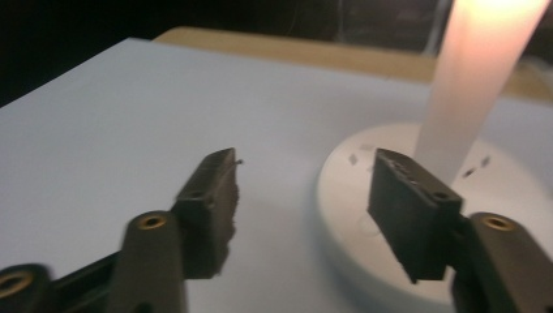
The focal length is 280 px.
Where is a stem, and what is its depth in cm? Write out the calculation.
Location: (467, 84)
Endpoints: (438, 60), (499, 93)
Size in the image = √((499 - 438)² + (93 - 60)²) = 69 px
Physical size ≈ 2.4 cm
Depth = focal length · physical size / size in the image = 280 · 2.4 / 69 = 9.7 cm
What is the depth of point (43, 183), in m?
0.235
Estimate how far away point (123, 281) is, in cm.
5.1
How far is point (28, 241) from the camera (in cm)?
19.6
